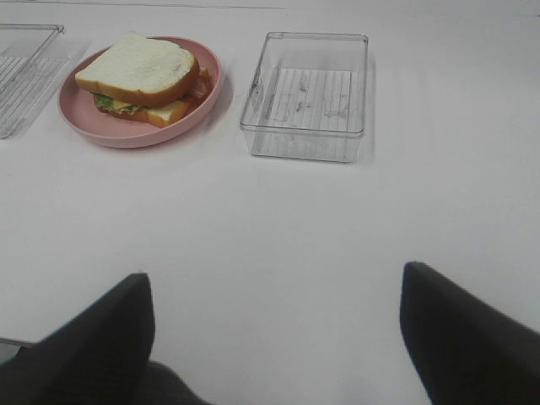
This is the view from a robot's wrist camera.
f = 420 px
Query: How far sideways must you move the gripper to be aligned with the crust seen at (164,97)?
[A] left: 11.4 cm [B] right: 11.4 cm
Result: A
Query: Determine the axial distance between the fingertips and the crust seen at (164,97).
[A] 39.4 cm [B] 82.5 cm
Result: A
